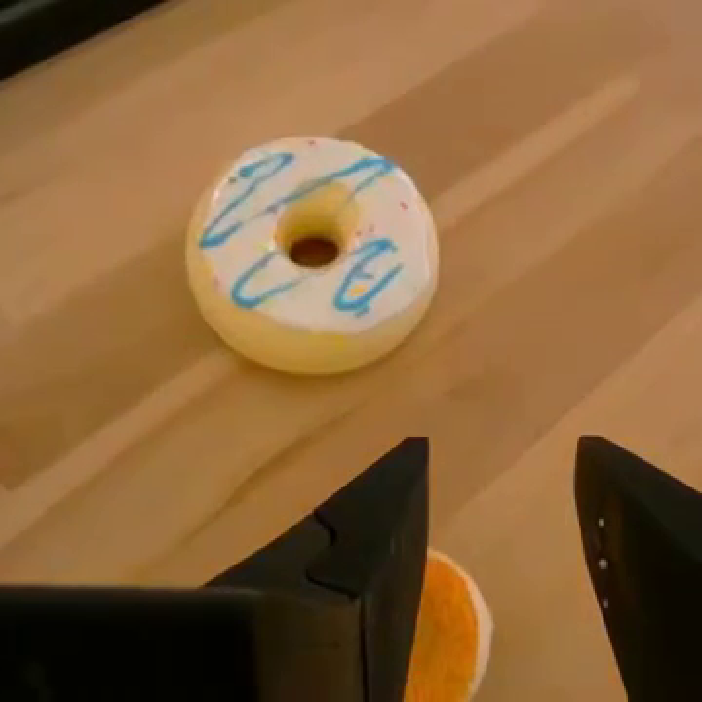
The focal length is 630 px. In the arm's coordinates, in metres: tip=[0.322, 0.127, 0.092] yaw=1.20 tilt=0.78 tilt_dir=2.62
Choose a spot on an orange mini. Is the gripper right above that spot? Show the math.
Orange mini: at (451, 628)
Where the gripper would land: (416, 544)
Error right in the image ≈ 0.008 m
Error up in the image ≈ -0.025 m
Image right, in the arm's axes = (cos(yaw), sin(yaw)) = (cos(1.20), sin(1.20)) = (0.362, 0.932)
Image up, in the arm's axes = (-sin(yaw), cos(yaw)) = (-0.932, 0.362)
Move = error right · image right + error up · image up = 0.008 · (0.362, 0.932) + (-0.025) · (-0.932, 0.362) = (0.026, -0.002) m
Target = tip + move = (0.322, 0.127) + (0.026, -0.002) = (0.348, 0.125) m
Length of the move = √(0.026² + (-0.002)²) = 0.026 m
Lined up (within 0.02 m)? 0.026 ≥ 0.02, so no
